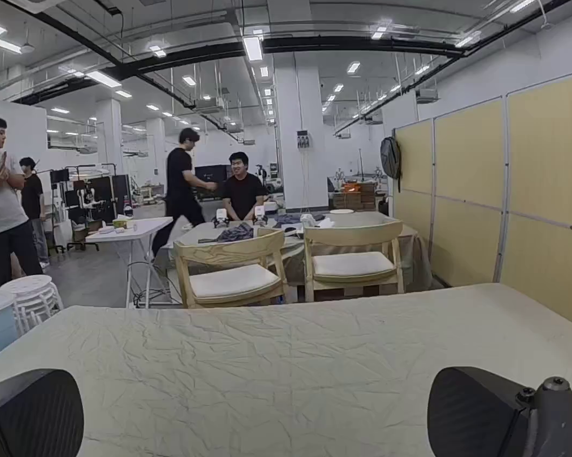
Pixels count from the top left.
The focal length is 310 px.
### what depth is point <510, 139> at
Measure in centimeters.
140.6 centimeters

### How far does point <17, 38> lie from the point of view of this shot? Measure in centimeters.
453.1 centimeters

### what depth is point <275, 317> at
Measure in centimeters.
109.5 centimeters

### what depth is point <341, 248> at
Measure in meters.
2.142 meters

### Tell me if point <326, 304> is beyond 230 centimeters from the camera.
no

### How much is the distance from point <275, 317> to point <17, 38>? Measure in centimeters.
891.9 centimeters

